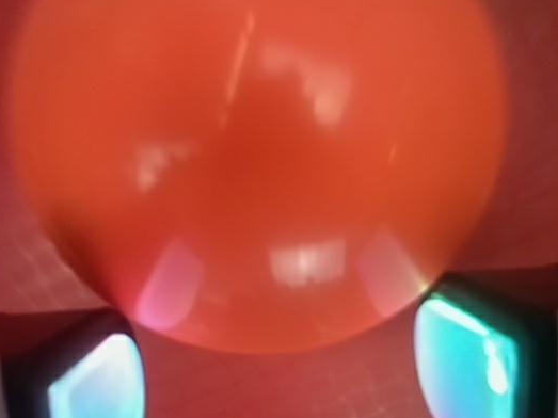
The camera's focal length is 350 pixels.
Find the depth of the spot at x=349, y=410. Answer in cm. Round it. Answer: 9
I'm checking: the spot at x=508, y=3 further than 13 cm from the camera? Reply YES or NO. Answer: NO
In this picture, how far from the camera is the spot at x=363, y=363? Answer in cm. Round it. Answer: 8
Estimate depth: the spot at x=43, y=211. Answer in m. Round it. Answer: 0.08
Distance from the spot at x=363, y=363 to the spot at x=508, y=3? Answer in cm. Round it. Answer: 9
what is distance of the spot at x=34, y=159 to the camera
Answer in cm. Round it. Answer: 7
